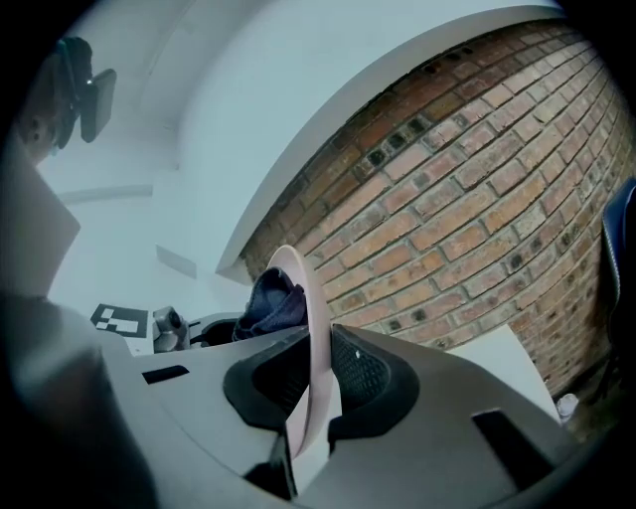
Question: Estimate how far from the lens point (414, 168) is.
Answer: 29.3 centimetres

Question: From the camera, how far is point (333, 139)?
Answer: 37.2 centimetres

Question: Can you estimate how far point (372, 272) is from point (440, 149)?
Answer: 35.4 centimetres

Question: am i right that point (352, 302) is further from camera than point (388, 138)
Yes or no?
Answer: Yes

Question: What's the distance between point (419, 176) and point (414, 168)?
Answer: 2.2 centimetres

Question: Point (372, 272) is it farther from camera than point (419, 176)? Yes or no?
Answer: Yes

Question: In three-dimensional space, how far apart are point (352, 302) and point (333, 139)?
Answer: 48.7 centimetres

